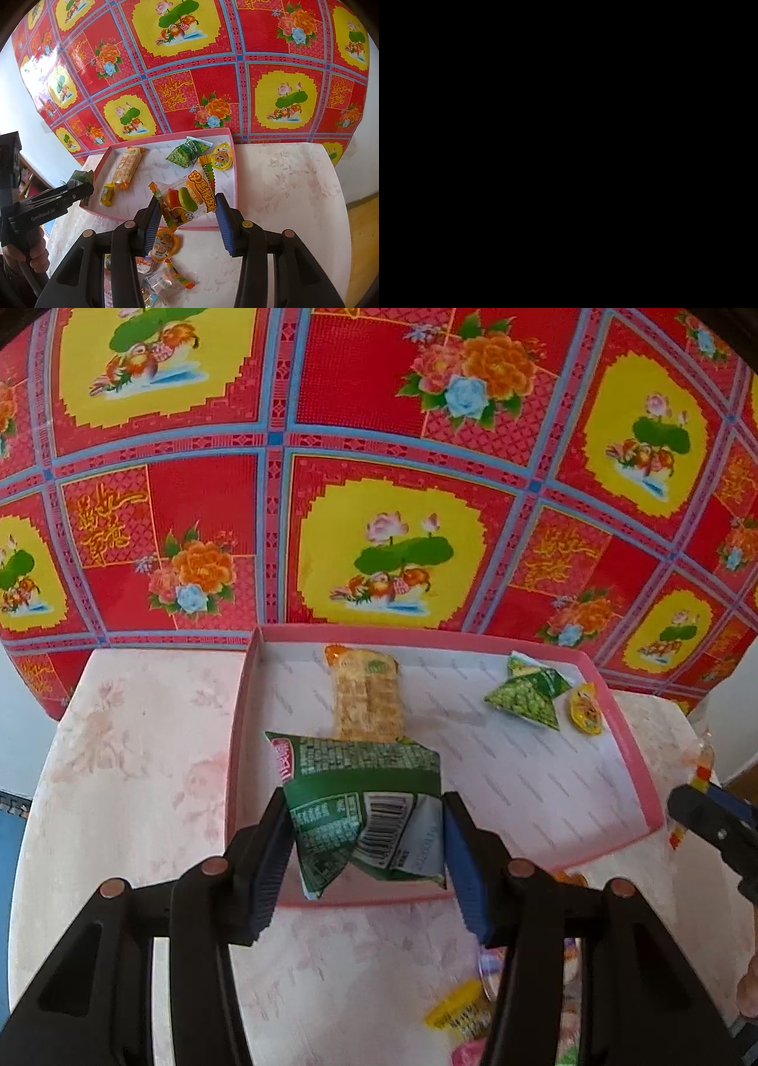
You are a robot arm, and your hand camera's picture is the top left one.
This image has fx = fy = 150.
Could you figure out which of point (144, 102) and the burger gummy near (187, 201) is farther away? point (144, 102)
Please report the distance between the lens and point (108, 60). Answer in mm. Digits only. 174
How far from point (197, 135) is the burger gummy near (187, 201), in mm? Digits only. 183
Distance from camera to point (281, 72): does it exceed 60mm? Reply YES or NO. YES.
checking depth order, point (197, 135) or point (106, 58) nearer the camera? point (106, 58)
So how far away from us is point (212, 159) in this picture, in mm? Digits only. 232
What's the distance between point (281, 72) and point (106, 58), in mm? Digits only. 276
